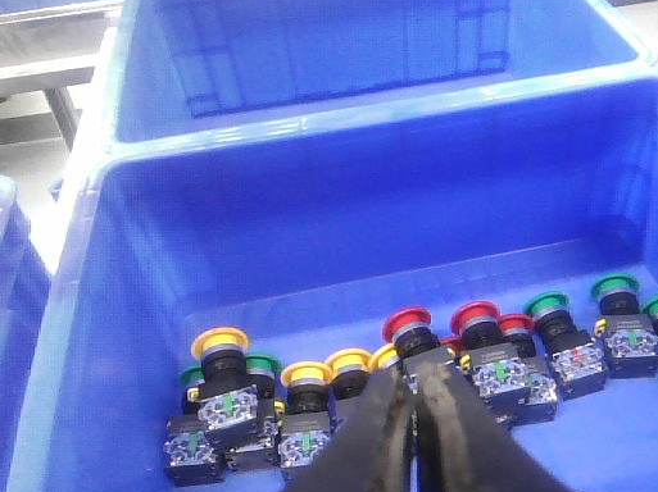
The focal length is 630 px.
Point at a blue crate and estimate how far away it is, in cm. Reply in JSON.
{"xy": [209, 57], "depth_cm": 70.5}
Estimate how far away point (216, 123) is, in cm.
73.3
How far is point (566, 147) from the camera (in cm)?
49.0
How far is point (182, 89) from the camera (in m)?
0.709
